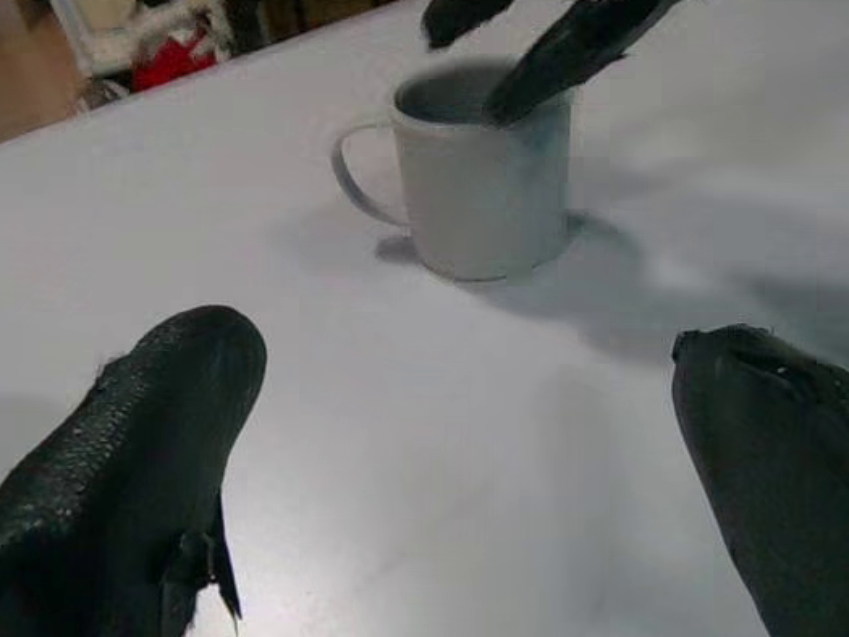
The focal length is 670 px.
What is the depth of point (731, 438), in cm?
8.5
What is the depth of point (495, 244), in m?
0.288
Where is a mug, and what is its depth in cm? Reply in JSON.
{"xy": [484, 185], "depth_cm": 26.9}
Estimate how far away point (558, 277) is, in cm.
29.7
